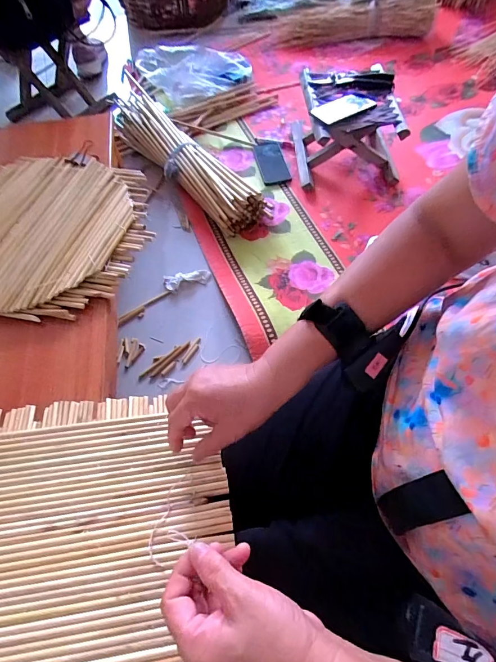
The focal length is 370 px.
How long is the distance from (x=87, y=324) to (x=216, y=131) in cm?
78.0

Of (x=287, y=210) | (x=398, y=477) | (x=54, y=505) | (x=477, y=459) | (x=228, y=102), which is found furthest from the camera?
(x=228, y=102)

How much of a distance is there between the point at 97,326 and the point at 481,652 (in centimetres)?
53.6

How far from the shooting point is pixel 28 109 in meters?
1.154

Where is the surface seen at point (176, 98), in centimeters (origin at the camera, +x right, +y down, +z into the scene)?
(-21.9, -70.9, 112.5)

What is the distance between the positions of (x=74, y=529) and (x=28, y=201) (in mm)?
544

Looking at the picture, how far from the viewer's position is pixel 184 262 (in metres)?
0.962

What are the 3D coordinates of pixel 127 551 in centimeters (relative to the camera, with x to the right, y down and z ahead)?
(-11.6, 21.3, 35.5)

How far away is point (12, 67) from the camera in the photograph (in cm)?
102.8

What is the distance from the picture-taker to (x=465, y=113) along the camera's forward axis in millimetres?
1070

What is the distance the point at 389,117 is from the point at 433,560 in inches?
35.78

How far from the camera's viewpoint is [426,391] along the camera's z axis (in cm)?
31.4

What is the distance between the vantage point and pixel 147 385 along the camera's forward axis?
0.741 m

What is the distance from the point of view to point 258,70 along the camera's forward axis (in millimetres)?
1225

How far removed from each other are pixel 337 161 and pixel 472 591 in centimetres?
96.4

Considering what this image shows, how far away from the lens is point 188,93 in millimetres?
1101

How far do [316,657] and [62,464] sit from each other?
12.02 inches

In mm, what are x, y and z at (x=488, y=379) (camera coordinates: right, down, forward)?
(161, 32, 246)

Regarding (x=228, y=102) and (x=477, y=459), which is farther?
(x=228, y=102)

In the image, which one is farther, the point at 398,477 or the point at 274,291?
the point at 274,291

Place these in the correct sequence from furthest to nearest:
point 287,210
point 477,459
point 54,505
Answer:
1. point 287,210
2. point 54,505
3. point 477,459

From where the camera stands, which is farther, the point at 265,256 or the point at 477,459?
the point at 265,256

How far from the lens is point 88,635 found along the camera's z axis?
318 millimetres
